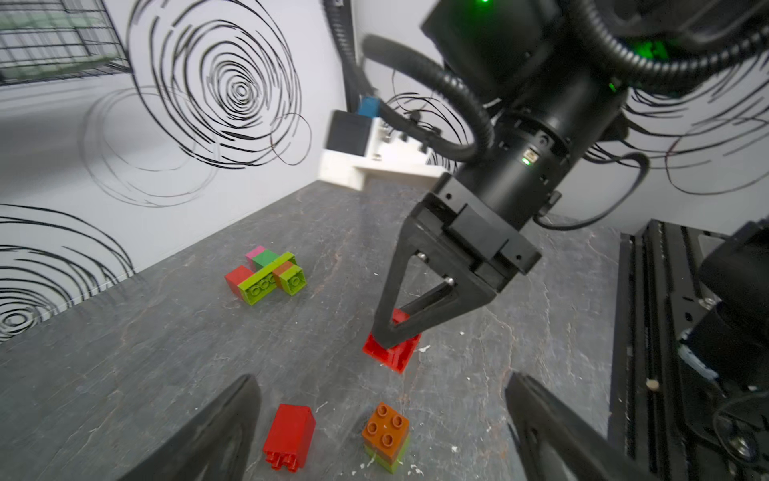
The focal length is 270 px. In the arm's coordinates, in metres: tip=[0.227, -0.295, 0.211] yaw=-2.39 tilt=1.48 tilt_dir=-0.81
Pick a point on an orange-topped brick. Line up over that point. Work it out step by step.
Orange-topped brick: at (385, 429)
Where the gripper would land: below the picture
Gap right in the picture ≈ -0.004 m
Gap up in the picture ≈ 0.066 m
Picture right, in the arm's axes = (cos(yaw), sin(yaw)) = (cos(-2.39), sin(-2.39)) = (-0.731, -0.683)
Picture up, in the arm's axes = (-sin(yaw), cos(yaw)) = (0.683, -0.731)
Move = gap right · picture right + gap up · picture up = -0.004 · (-0.731, -0.683) + 0.066 · (0.683, -0.731) = (0.048, -0.046) m
Goal = tip + move = (0.227, -0.295) + (0.048, -0.046) = (0.275, -0.341) m
Distance to move = √(0.048² + (-0.046)²) = 0.066 m
Lined up before moving (within 0.02 m)? 0.066 ≥ 0.02, so no
